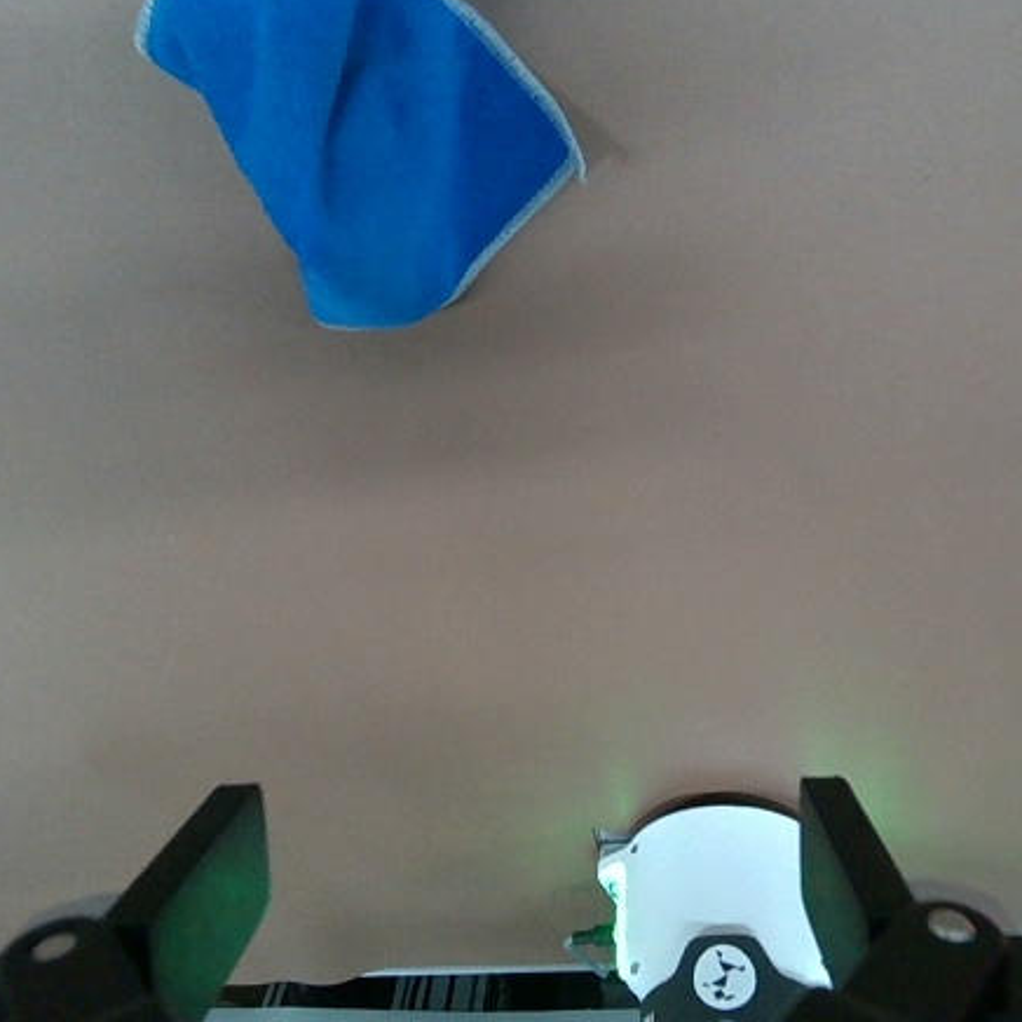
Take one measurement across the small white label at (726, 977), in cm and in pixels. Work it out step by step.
Physical size ≈ 3.6 cm
Endpoints: (695, 977), (755, 977)
Size in the image = 755 - 695 = 60 px
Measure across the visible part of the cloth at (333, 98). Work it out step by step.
Physical size ≈ 10.6 cm
Endpoints: (238, 161), (470, 10)
Size in the image = √((470 - 238)² + (161 - 10)²) = 277 px
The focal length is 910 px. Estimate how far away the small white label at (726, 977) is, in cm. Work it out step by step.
Distance from the camera = focal length × physical size / size in the image = 910 × 3.6 / 60 = 54.6 cm
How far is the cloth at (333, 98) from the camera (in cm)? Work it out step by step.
Distance from the camera = focal length × physical size / size in the image = 910 × 10.6 / 277 = 34.8 cm
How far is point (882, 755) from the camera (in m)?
0.596
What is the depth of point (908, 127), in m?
0.365
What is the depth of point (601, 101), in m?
0.367
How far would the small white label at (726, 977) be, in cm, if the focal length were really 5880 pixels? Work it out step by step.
Distance from the camera = focal length × physical size / size in the image = 5880 × 3.6 / 60 = 352.8 cm
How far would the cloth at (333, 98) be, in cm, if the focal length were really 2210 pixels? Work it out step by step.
Distance from the camera = focal length × physical size / size in the image = 2210 × 10.6 / 277 = 84.6 cm
